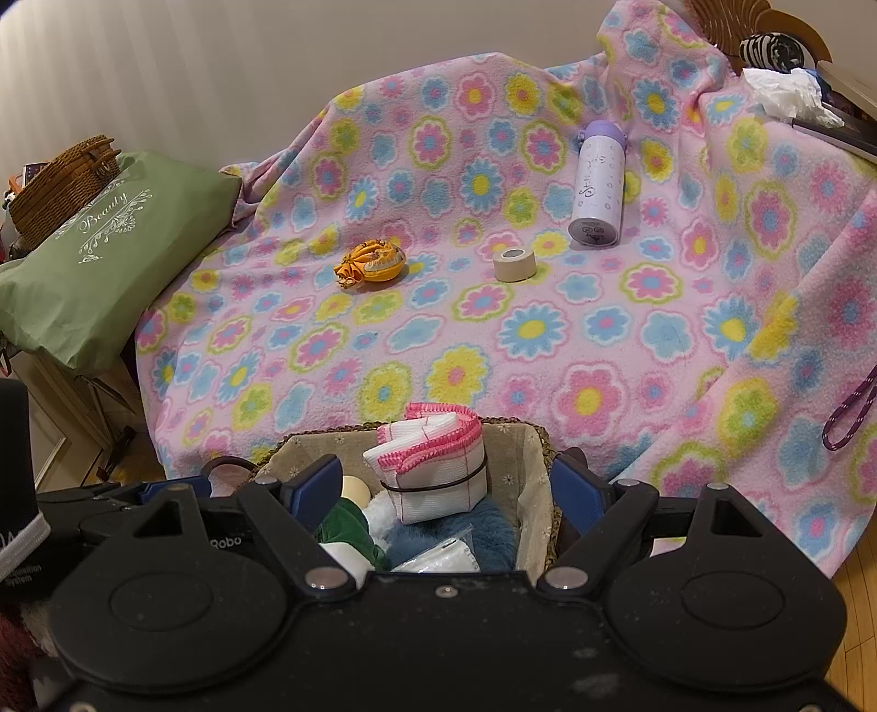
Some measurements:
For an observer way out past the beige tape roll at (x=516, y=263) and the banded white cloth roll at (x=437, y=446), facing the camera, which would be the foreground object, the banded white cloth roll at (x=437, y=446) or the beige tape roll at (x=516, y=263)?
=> The beige tape roll
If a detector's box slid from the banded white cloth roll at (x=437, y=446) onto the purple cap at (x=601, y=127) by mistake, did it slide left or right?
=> Right
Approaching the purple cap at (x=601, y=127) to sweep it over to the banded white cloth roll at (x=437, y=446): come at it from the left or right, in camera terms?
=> Right
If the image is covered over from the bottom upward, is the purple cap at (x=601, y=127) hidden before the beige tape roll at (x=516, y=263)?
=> No
